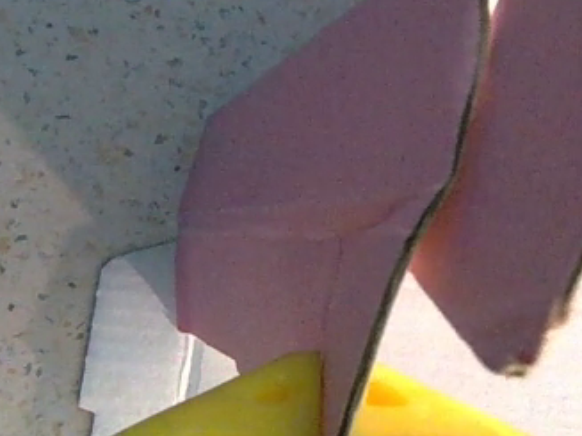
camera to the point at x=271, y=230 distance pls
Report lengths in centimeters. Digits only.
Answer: 11.0
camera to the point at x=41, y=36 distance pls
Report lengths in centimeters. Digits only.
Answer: 16.9
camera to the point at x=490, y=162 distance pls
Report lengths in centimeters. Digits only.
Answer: 6.7
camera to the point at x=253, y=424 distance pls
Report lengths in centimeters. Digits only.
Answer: 7.5
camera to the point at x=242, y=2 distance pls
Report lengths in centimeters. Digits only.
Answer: 18.5
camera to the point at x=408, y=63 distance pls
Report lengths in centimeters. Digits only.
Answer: 7.8
